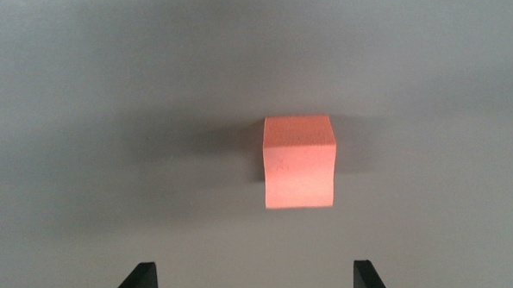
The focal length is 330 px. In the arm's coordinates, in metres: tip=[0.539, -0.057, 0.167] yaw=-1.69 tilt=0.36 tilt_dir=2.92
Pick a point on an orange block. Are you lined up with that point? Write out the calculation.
Orange block: at (299, 147)
Where the gripper would land: (268, 152)
Offset right in the picture ≈ 0.025 m
Offset up in the picture ≈ 0.004 m
Picture right, in the arm's axes = (cos(yaw), sin(yaw)) = (cos(-1.69), sin(-1.69)) = (-0.119, -0.993)
Picture up, in the arm's axes = (-sin(yaw), cos(yaw)) = (0.993, -0.119)
Move = offset right × picture right + offset up × picture up = 0.025 × (-0.119, -0.993) + 0.004 × (0.993, -0.119) = (0.001, -0.025) m
Goal = tip + move = (0.539, -0.057) + (0.001, -0.025) = (0.540, -0.082) m
Distance to move = √(0.001² + (-0.025)²) = 0.025 m
Lined up (within 0.02 m)? 0.025 ≥ 0.02, so no
